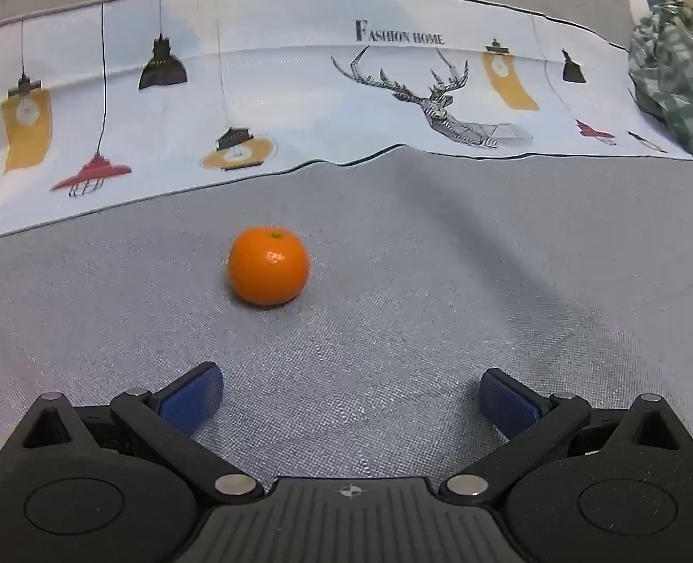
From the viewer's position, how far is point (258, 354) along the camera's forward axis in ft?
0.526

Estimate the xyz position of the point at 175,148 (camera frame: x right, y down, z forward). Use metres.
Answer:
(-0.157, -0.121, 0.323)

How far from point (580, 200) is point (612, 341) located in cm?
16.4

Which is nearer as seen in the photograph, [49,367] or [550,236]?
[49,367]

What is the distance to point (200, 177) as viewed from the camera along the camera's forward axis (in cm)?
28.4

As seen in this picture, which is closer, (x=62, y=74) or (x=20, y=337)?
(x=20, y=337)

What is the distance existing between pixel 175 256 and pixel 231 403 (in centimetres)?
10.6

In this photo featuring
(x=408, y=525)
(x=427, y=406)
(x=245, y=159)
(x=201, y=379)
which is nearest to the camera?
(x=408, y=525)

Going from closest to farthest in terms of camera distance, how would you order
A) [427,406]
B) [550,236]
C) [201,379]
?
[201,379] < [427,406] < [550,236]

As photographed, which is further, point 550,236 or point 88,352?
point 550,236

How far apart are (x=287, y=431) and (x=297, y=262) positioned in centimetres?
8.1

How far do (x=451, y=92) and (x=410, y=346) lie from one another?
1.316ft

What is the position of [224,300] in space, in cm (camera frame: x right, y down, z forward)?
(-5.9, 0.9, 18.4)

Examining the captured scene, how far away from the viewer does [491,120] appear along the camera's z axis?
418 millimetres

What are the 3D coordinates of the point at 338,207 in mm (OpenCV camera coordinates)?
(-5, -47, 250)

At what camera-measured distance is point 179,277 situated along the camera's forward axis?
0.641 feet

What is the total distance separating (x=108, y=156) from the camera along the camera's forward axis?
314 millimetres

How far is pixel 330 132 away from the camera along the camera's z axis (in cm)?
34.3

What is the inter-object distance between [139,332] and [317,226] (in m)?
0.118

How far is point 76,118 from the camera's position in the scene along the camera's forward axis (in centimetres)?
33.3

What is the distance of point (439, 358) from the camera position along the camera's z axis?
0.518 feet

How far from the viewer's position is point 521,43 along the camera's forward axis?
0.485m

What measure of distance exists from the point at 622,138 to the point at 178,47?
62.3 centimetres
